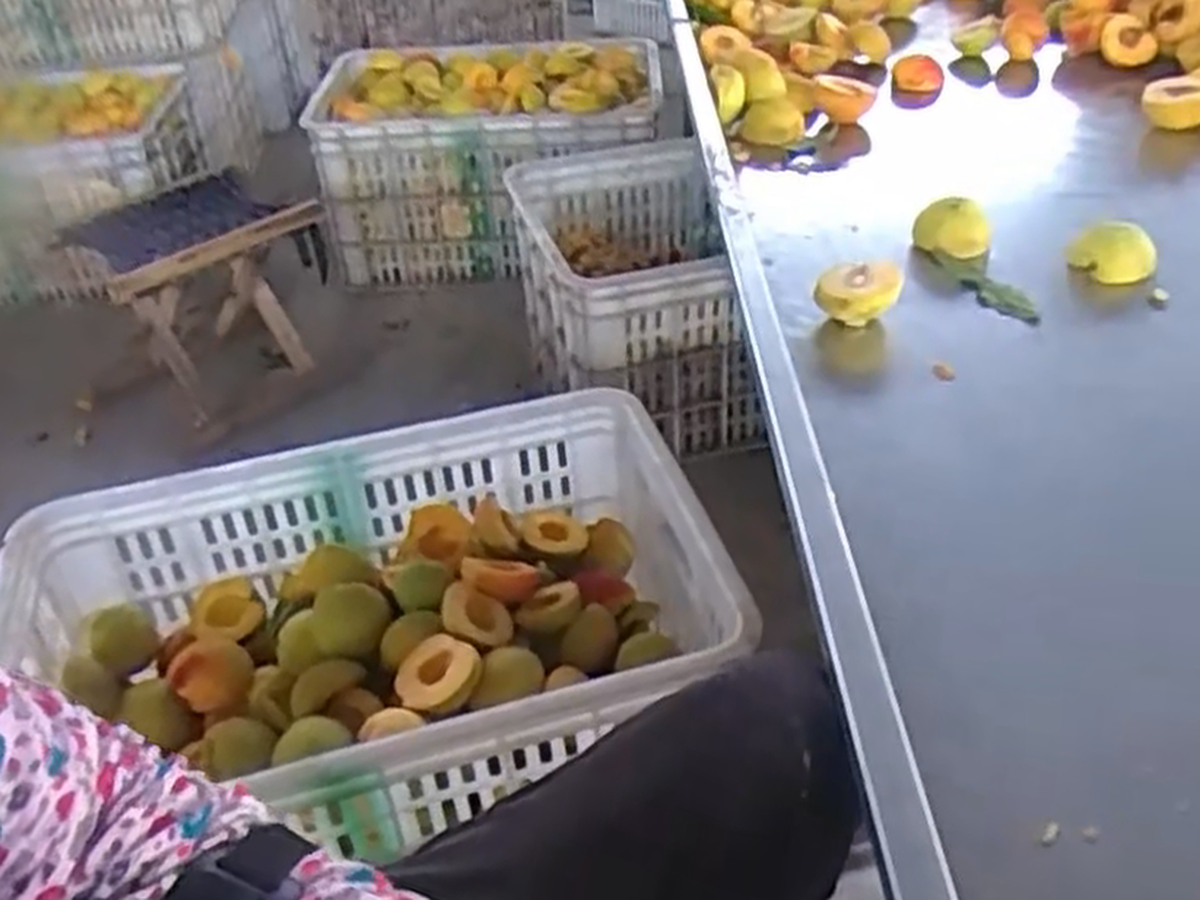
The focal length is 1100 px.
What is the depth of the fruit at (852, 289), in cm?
81.0
